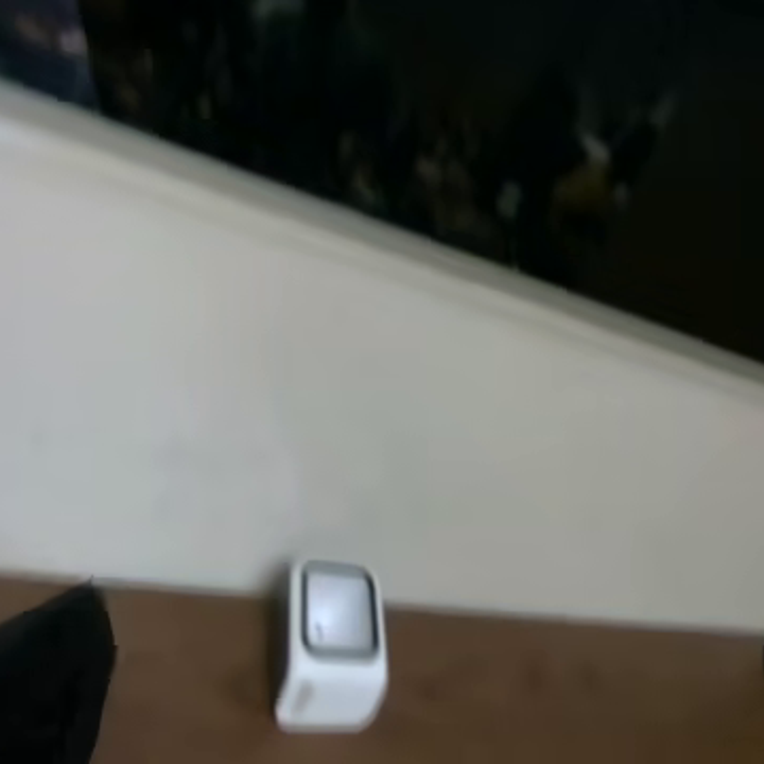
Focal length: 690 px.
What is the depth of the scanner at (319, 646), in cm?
59.5
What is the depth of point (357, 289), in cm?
52.2
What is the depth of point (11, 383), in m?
0.48
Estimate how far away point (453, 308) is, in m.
0.56
